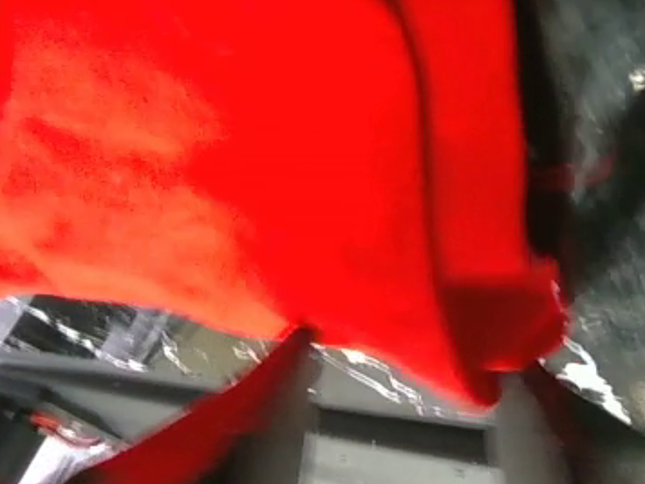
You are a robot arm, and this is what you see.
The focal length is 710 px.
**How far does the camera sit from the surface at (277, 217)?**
Approximately 11.9 centimetres.

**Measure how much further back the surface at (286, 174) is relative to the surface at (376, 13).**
Approximately 3.0 centimetres.

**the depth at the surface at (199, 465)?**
Approximately 8.0 centimetres.

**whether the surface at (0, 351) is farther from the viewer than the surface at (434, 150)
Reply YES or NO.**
YES.

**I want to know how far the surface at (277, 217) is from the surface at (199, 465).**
Approximately 4.9 centimetres.

